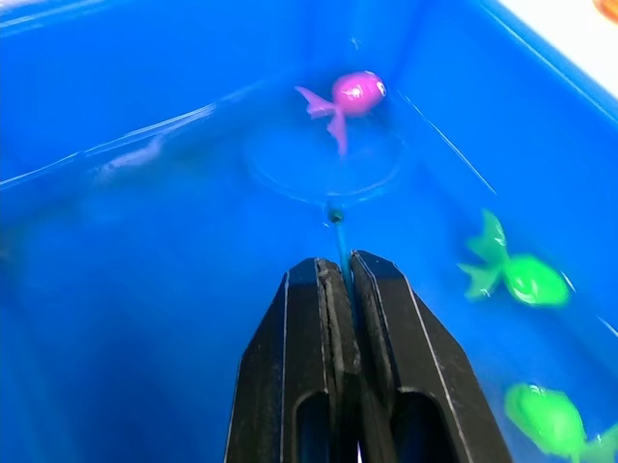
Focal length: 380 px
Input: What's the camera's distance to the pink toy fish at 348,97?
A) 6 inches
B) 2 inches
C) 11 inches
D) 4 inches
Output: A) 6 inches
Input: depth check: the spot at 267,151 vs the spot at 339,297, which is farther
A) the spot at 267,151
B) the spot at 339,297
Output: A) the spot at 267,151
Input: dist the pink toy fish at 348,97 to the spot at 339,297?
A) 31 inches
B) 16 inches
C) 8 inches
D) 4 inches
Output: D) 4 inches
Input: In this picture, how far from the camera is the spot at 572,404?
A) 3 inches
B) 2 inches
C) 5 inches
D) 7 inches
Output: C) 5 inches
